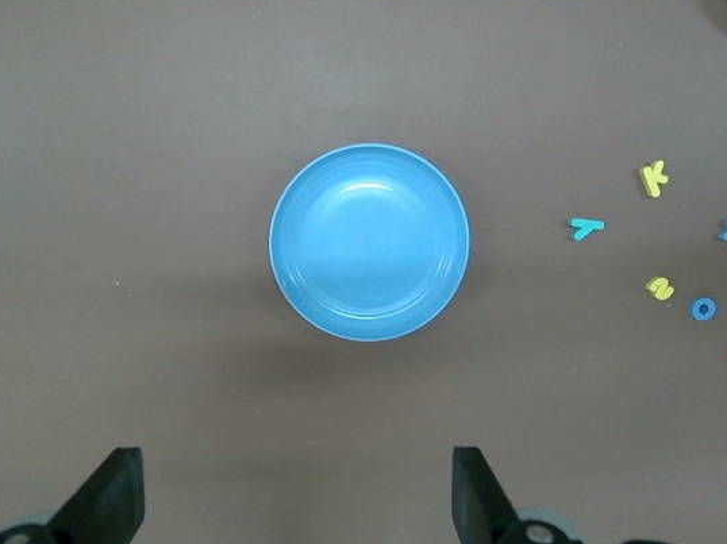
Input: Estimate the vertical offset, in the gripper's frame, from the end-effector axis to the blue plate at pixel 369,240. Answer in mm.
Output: up 50 mm
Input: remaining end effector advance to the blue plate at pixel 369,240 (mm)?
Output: 377 mm
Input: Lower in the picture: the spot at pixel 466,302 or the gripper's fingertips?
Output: the gripper's fingertips
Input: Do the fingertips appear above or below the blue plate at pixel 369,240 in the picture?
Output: below
